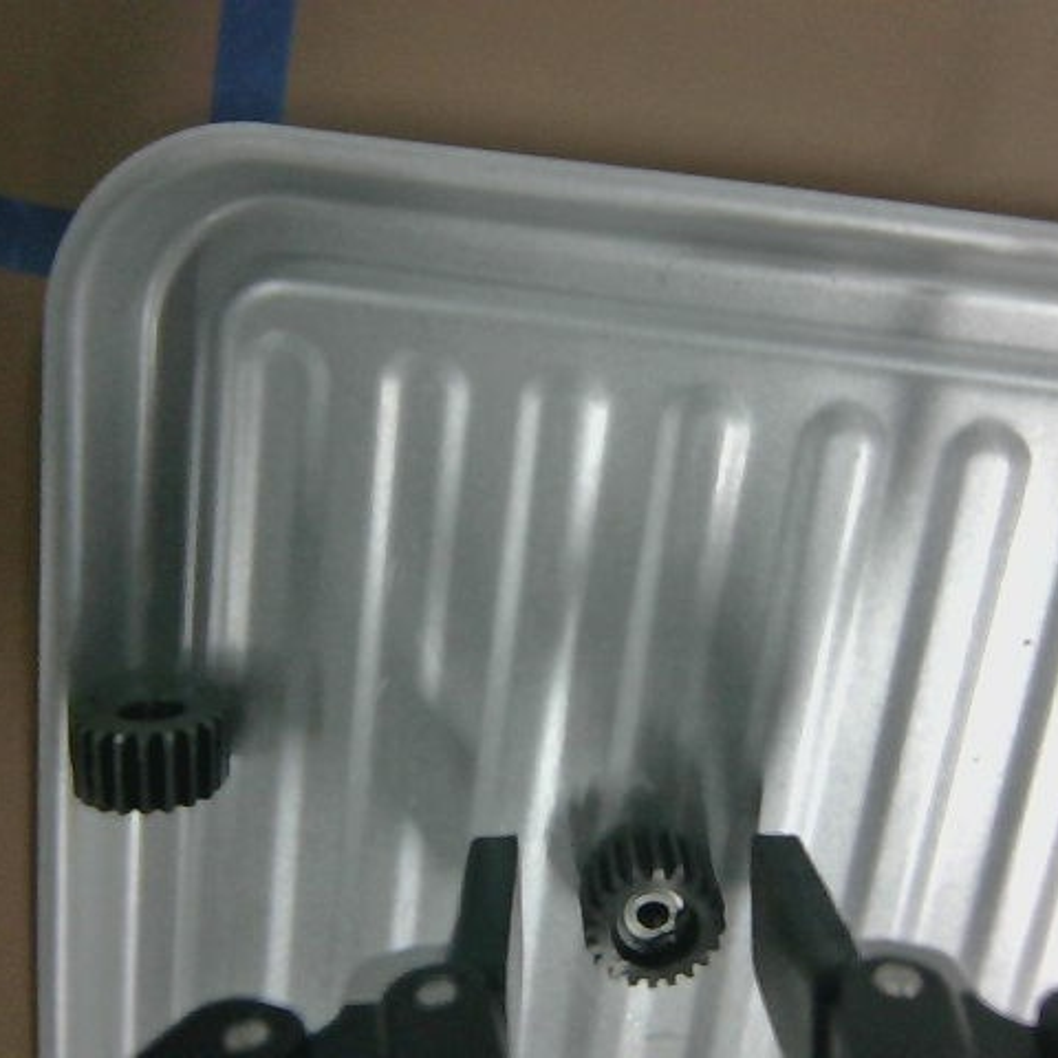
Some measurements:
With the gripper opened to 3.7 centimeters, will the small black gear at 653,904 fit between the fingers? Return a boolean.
True
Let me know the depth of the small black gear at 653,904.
Looks like 16 centimeters.
